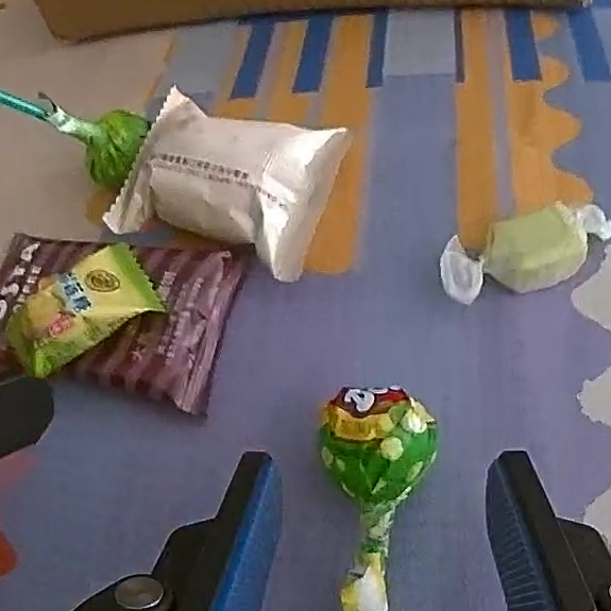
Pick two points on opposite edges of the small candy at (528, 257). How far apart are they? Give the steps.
Actual size ≈ 2.0 cm
Endpoints: (515, 217), (539, 289)
Size in pixels = sqrt((539 - 515)^2 + (289 - 217)^2) = 76 px
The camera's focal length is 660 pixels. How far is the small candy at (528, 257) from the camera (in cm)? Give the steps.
Depth = focal length * actual size / size in pixels = 660 * 2.0 / 76 = 17.4 cm
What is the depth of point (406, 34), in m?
0.232
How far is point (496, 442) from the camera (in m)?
0.148
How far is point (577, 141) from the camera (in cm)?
19.3
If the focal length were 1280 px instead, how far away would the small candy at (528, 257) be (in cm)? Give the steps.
Depth = focal length * actual size / size in pixels = 1280 * 2.0 / 76 = 33.7 cm
